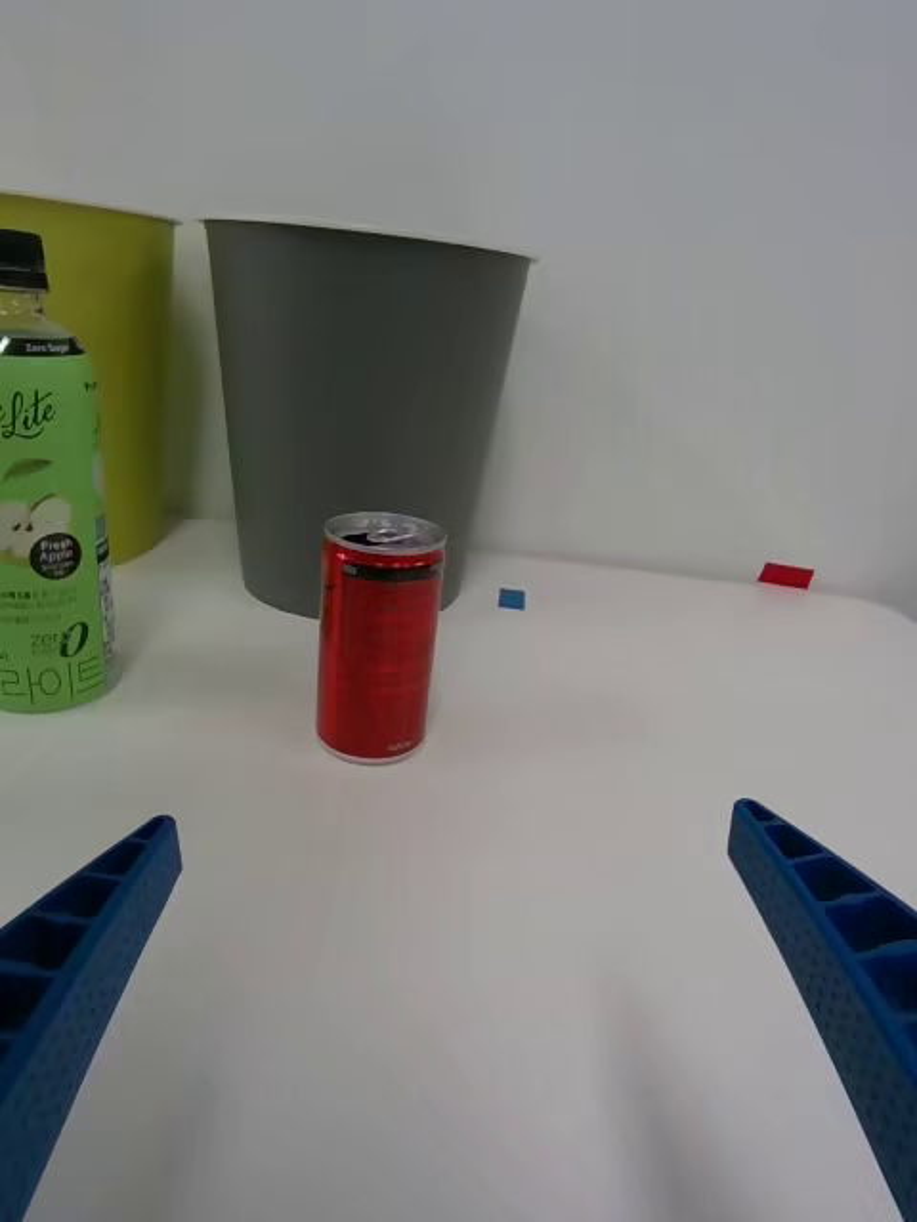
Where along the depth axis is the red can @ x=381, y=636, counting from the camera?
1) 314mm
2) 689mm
1)
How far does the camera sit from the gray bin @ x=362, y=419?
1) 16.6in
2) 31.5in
1)
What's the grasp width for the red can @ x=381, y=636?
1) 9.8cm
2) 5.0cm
2)
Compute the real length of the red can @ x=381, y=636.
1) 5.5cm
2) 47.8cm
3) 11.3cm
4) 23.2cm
3)
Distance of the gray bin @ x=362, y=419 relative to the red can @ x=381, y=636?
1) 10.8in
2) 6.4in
2)
